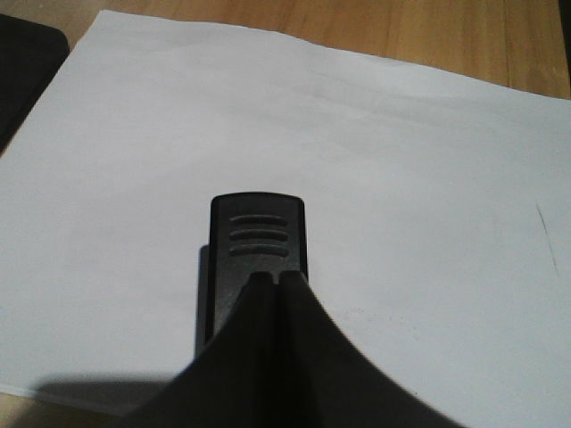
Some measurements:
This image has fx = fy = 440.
[request] Looking at this photo, is the surface at 267,282 or the surface at 417,321 farther from where the picture was taken?
[reply] I'd go with the surface at 417,321.
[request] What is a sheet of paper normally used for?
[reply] A sheet of paper is normally used for writing, drawing or printing on.
[request] Distance between the surface at 359,108 and the surface at 267,282 please
[reply] 16.9 centimeters or so.
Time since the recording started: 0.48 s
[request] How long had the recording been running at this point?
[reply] The recording had been running for 0.48 s.
[request] Depth reading at the point @ 257,242?
[reply] Roughly 13.9 centimeters from the viewpoint.
[request] how far is the point @ 257,242 from the surface at 459,70 in real life
[reply] Roughly 20.0 centimeters.
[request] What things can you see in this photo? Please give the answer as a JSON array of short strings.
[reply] ["white sheet of paper", "black object with ridges near one end", "wooden surface", "dark object at the upper left corner", "dark pointed shape at the bottom edge"]
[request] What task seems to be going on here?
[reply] The gripper seems to be reaching for or lining up with the black ridged object, though a single photo can't confirm it.
